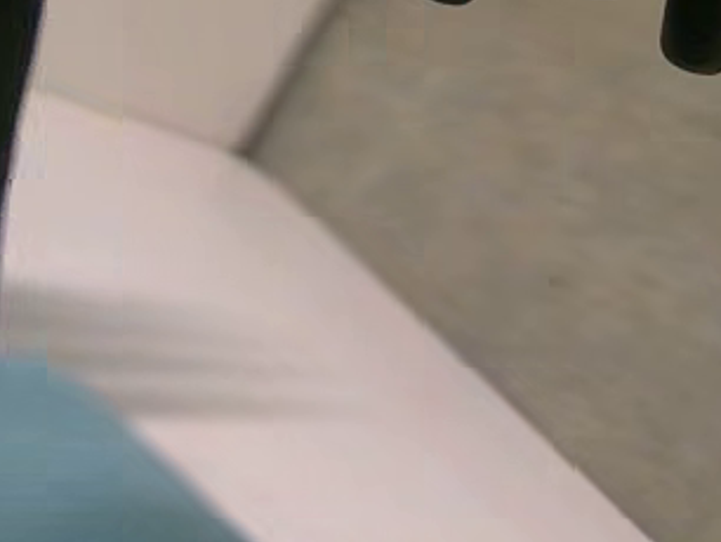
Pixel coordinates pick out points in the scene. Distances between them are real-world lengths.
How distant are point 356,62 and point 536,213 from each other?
9.70 inches

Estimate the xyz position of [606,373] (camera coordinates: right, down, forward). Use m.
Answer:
(0.185, 0.077, 0.686)

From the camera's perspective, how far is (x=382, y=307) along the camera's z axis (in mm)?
766

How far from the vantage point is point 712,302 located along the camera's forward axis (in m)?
0.65

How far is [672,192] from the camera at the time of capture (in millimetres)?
675

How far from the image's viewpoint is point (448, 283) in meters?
0.78

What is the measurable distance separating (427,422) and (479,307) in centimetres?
18.0

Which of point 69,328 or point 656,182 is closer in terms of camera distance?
point 69,328

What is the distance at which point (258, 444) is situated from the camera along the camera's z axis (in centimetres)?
46.1

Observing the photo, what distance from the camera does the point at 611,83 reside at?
71.7cm

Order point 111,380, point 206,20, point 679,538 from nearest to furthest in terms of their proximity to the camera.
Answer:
point 111,380 < point 679,538 < point 206,20

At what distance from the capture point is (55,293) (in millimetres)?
479

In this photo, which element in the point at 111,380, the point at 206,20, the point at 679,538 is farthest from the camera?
the point at 206,20

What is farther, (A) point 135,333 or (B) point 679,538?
(B) point 679,538

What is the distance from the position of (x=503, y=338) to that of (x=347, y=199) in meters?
0.21

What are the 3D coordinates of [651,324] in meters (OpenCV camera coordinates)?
(0.214, 0.039, 0.671)

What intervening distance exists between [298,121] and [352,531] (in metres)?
0.55

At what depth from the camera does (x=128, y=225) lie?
2.004 feet

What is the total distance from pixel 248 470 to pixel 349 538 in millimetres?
58

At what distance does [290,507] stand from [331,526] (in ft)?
0.07

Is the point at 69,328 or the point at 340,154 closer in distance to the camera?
the point at 69,328

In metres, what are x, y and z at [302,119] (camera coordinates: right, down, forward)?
(-0.054, -0.145, 0.910)

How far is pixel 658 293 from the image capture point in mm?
671
